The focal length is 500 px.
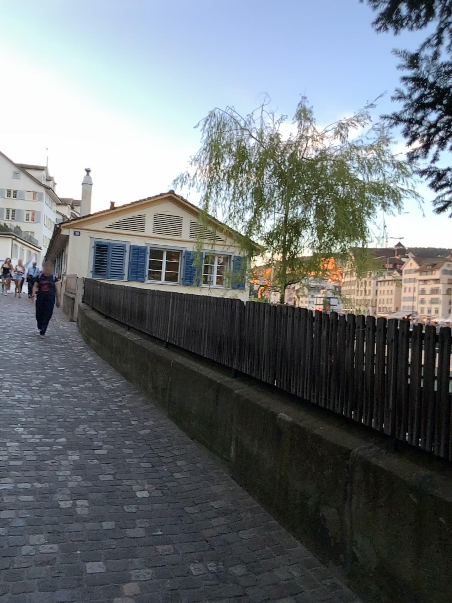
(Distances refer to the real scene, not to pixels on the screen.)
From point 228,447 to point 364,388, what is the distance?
157 centimetres

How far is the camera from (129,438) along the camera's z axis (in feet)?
14.6

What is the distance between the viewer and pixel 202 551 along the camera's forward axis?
2762 mm

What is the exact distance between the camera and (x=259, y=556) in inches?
109

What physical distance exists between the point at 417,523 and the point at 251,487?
152 cm

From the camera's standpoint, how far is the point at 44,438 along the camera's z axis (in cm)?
417

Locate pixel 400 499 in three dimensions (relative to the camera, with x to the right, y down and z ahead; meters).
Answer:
(0.79, 0.92, 2.25)

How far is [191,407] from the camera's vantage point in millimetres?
4684

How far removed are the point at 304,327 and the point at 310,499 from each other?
1.05 metres

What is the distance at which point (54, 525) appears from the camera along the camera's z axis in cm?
284

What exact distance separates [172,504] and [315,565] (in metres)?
1.03

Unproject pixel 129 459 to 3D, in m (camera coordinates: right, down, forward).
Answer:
(-0.76, 1.30, 3.96)

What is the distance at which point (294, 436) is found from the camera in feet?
10.1

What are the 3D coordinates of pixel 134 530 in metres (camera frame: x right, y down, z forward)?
(-0.53, 1.36, 2.91)

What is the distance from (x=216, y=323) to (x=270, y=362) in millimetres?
960

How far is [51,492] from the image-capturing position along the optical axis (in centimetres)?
324

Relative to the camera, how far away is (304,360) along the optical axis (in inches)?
129

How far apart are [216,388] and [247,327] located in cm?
64
